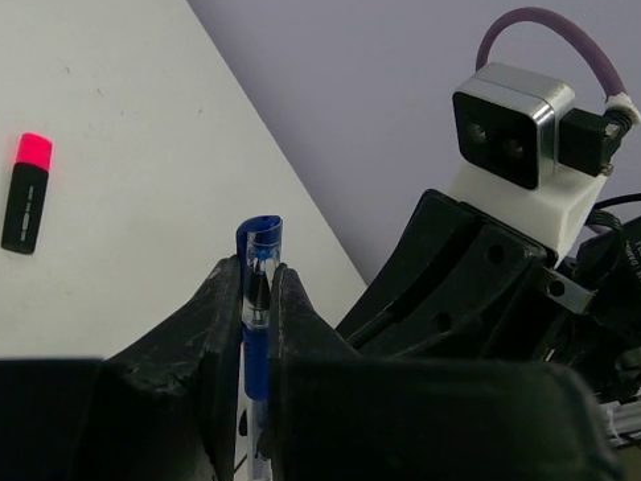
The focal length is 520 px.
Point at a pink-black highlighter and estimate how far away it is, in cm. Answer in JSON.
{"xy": [28, 192], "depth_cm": 39.9}
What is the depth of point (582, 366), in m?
0.29
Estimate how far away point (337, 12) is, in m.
0.71
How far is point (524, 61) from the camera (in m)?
0.62
